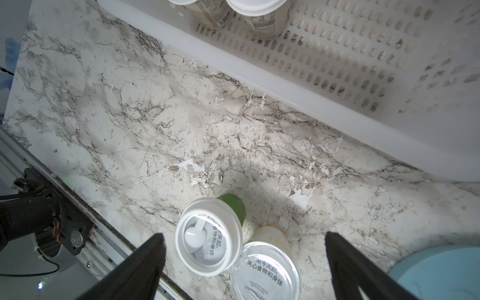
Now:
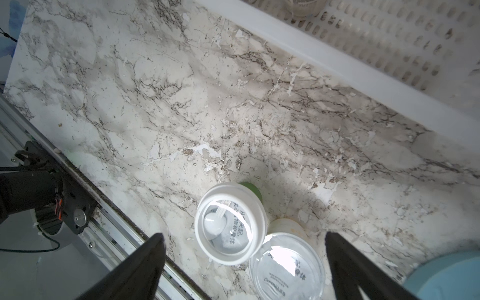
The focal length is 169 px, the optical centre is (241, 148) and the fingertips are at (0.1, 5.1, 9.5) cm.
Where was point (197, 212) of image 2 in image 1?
[177, 228]
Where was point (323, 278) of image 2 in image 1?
[298, 283]
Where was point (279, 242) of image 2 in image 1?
[255, 251]
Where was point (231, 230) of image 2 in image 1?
[210, 243]
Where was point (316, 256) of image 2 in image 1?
[290, 263]
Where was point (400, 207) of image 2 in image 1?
[373, 207]
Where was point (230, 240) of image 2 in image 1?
[209, 252]
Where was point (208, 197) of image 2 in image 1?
[186, 212]
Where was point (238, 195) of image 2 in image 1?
[213, 209]
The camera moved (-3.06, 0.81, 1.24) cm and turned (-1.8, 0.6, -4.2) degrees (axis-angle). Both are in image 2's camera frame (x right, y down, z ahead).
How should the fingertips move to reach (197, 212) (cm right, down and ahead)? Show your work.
Same point in image 1: (177, 228)
Lens distortion: small
Without the rotation = (177, 228) rotated by (1.8, -0.6, 4.2) degrees = (170, 217)
Shift in x = 170 - 197 = -27 px
Pixels from centre = 170 - 241 = -71 px
Depth = (focal length * move right - pixels from centre * move ahead) / shift = (169 * (-3.06) - (-71) * 1.24) / (-27) = (-517.14 - (-88.04)) / (-27) = -429.1 / (-27) = 15.9 cm
Right of the camera: about -4.2 cm
Down from the camera: about 5.6 cm
From the fingertips = (right, down, depth) - fingertips = (-4.2, 5.6, 15.9) - (0.1, 5.1, 9.5) = (-4.3, 0.5, 6.4) cm
Between the fingers? no
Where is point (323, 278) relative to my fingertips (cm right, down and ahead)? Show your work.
Same point in image 1: (298, 283)
Lens distortion: small
Without the rotation = (298, 283) rotated by (1.8, -0.6, 4.2) degrees = (285, 278)
Shift in x = 285 - 323 = -38 px
Pixels from centre = 285 - 241 = 44 px
Depth = (focal length * move right - pixels from centre * move ahead) / shift = (169 * (-3.06) - 44 * 1.24) / (-38) = (-517.14 - 54.56) / (-38) = -571.7 / (-38) = 15.0 cm
Right of the camera: about 7.4 cm
Down from the camera: about 10.8 cm
From the fingertips = (right, down, depth) - fingertips = (7.4, 10.8, 15.0) - (0.1, 5.1, 9.5) = (7.3, 5.7, 5.5) cm
Between the fingers? no
